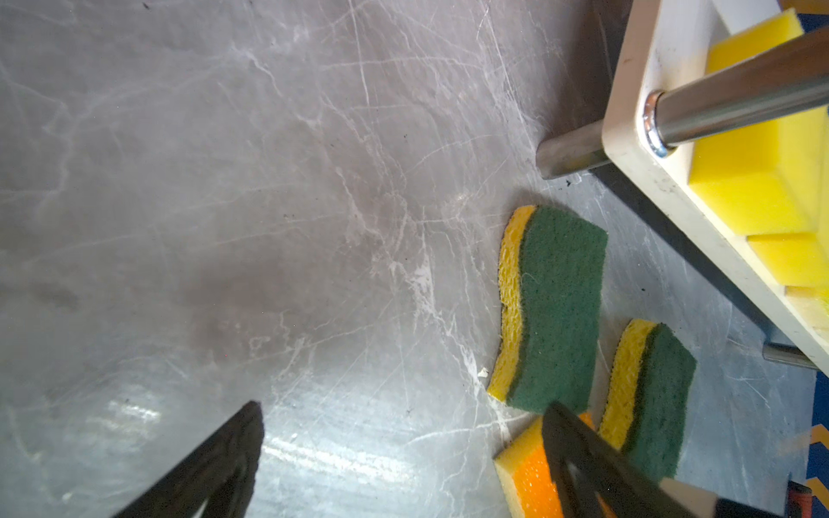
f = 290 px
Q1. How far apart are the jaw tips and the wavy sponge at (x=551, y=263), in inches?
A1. Approximately 4.9 inches.

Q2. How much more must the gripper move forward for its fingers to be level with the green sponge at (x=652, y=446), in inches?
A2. Close to 2.7 inches.

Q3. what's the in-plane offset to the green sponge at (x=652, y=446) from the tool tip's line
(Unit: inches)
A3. The move is 7.4 inches right and 5.1 inches down.

